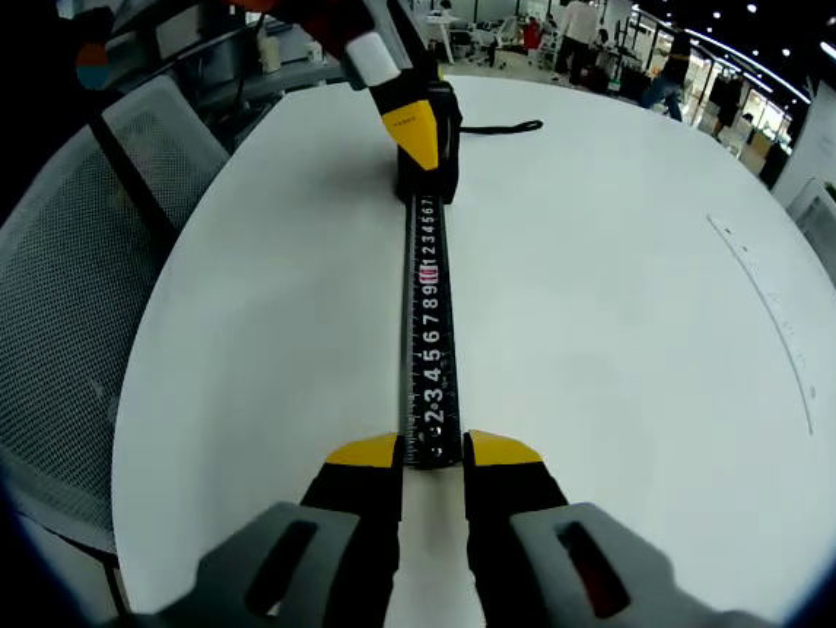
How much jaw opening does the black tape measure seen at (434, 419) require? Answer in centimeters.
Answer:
2.2 centimeters
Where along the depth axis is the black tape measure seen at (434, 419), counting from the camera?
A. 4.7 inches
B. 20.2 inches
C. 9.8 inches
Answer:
A.
